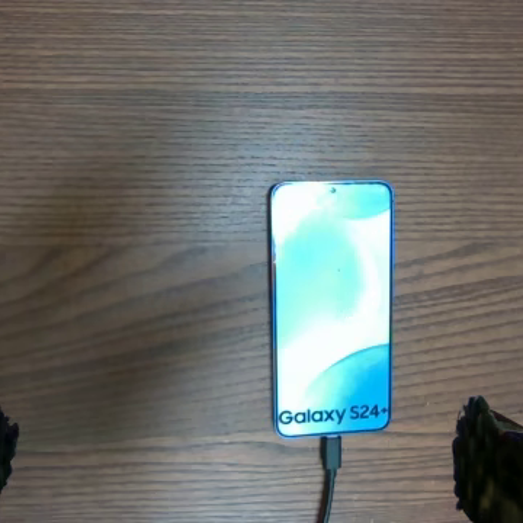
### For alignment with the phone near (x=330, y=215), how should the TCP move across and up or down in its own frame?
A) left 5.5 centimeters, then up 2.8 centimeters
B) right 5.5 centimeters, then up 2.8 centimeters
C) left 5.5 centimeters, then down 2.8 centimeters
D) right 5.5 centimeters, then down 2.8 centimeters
D) right 5.5 centimeters, then down 2.8 centimeters

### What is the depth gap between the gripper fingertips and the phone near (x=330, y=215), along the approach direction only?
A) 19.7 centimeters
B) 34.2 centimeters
A) 19.7 centimeters

